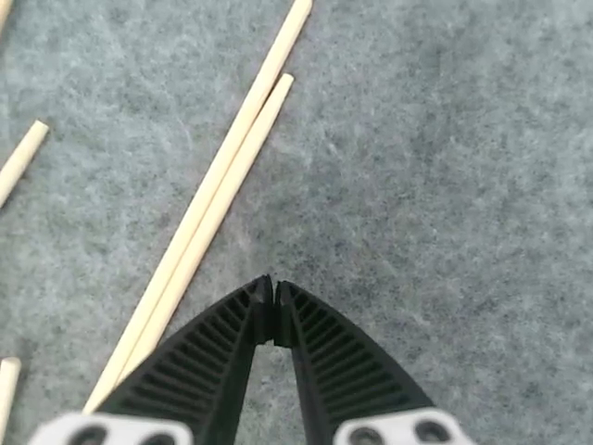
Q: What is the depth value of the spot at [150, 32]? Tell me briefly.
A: About 14.0 centimetres.
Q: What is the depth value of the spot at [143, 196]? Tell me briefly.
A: About 14.0 centimetres.
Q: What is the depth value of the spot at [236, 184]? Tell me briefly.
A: About 13.6 centimetres.
